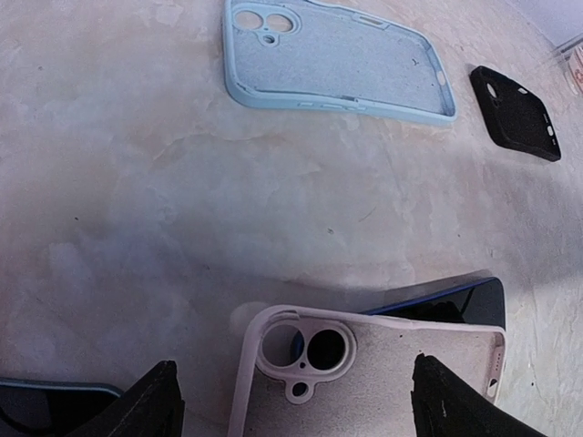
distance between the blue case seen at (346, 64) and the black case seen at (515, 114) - 18.8 cm
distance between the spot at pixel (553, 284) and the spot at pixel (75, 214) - 34.8 cm
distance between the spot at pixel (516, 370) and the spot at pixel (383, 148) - 19.2 cm
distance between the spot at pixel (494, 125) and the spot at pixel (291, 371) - 23.1 cm
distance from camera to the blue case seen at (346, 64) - 17.1 cm
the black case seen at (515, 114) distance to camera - 23.8 cm
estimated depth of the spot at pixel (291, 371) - 11.2 cm
